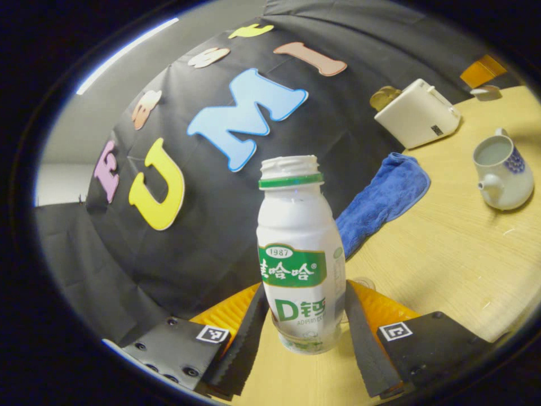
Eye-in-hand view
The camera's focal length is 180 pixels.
**Question:** Quick sanity check: the spot at pixel (x=234, y=230) more than 100 cm out from the camera?
**Answer:** No

**Question:** The spot at pixel (x=280, y=89) further away than the spot at pixel (x=167, y=243)?
**Answer:** No

**Question:** How far does the spot at pixel (x=256, y=174) lie from the point of view of this shot? A rough figure will do.
**Answer:** Around 56 cm

**Question:** Compared with the spot at pixel (x=214, y=96), is the spot at pixel (x=386, y=152) farther from the camera?
**Answer:** No

**Question:** Find the distance between the spot at pixel (x=280, y=89) and the spot at pixel (x=386, y=152). A rough figure will do.
**Answer:** Around 44 cm

**Question:** how far the spot at pixel (x=345, y=146) from the spot at pixel (x=167, y=243)
A rough figure will do.
**Answer:** Around 80 cm

